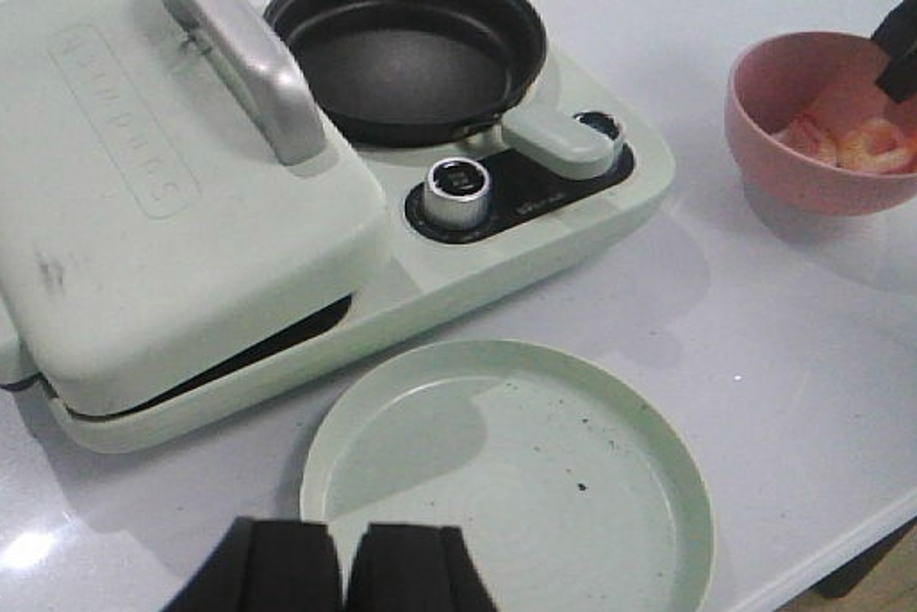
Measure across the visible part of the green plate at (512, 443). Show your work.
Physical size ≈ 18.3 cm
Opposite edges: (348, 391), (698, 605)
Apparent size = √((698 - 348)² + (605 - 391)²) = 410 px
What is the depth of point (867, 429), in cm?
44.5
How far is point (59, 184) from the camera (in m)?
0.393
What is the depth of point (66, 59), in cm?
43.6
